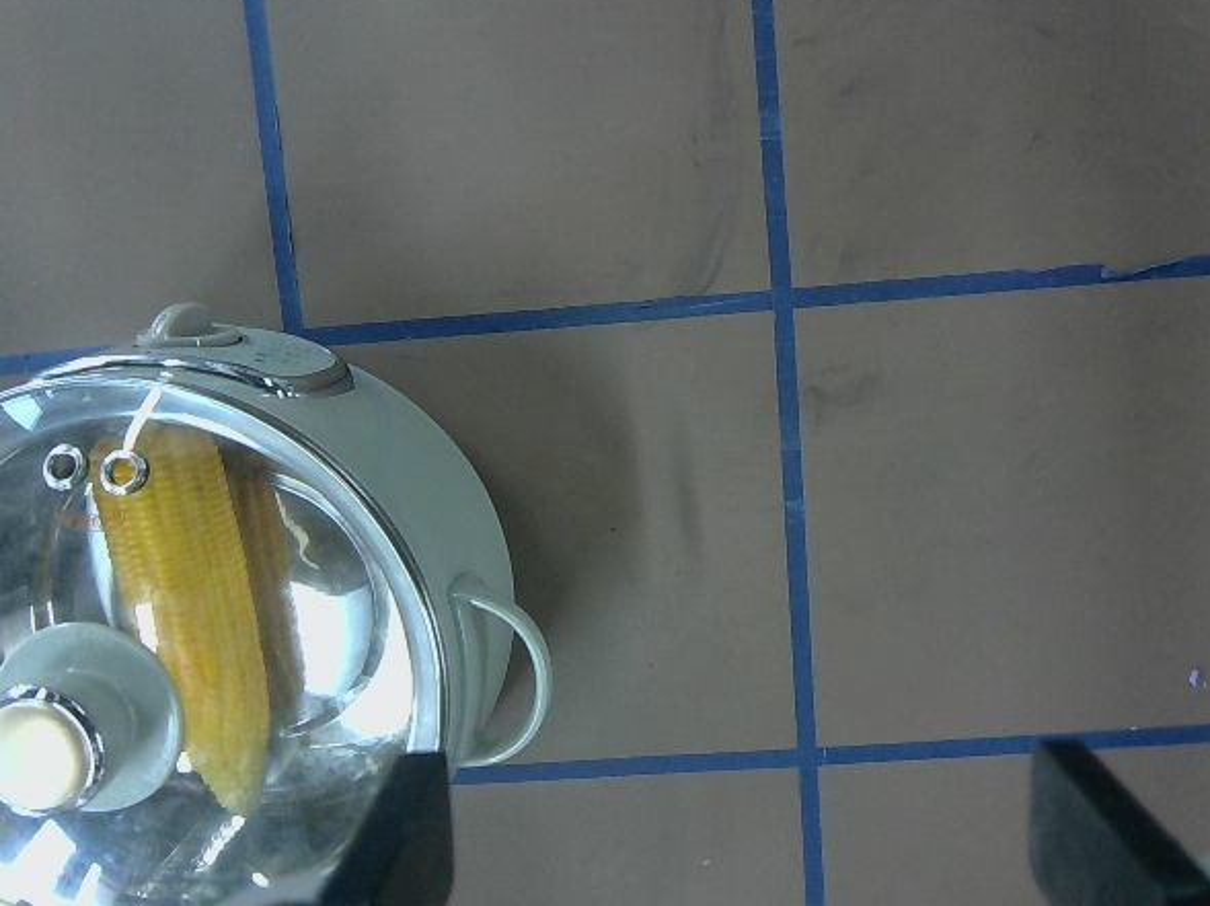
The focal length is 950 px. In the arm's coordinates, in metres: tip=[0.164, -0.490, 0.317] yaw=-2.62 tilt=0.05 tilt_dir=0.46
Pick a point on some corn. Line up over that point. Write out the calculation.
Corn: at (196, 600)
Going straight down, the gripper lands at: (720, 472)
Error right in the picture ≈ -0.221 m
Error up in the picture ≈ -0.040 m
Picture right, in the arm's axes = (cos(yaw), sin(yaw)) = (cos(-2.62), sin(-2.62)) = (-0.867, -0.498)
Picture up, in the arm's axes = (-sin(yaw), cos(yaw)) = (0.498, -0.867)
Move = error right * picture right + error up * picture up = -0.221 * (-0.867, -0.498) + (-0.040) * (0.498, -0.867) = (0.172, 0.145) m
Goal = tip + move = (0.164, -0.490) + (0.172, 0.145) = (0.336, -0.345) m
Distance to move = sqrt(0.172^2 + 0.145^2) = 0.225 m
Lined up before the move (within 0.02 m)? 0.225 >= 0.02, so no
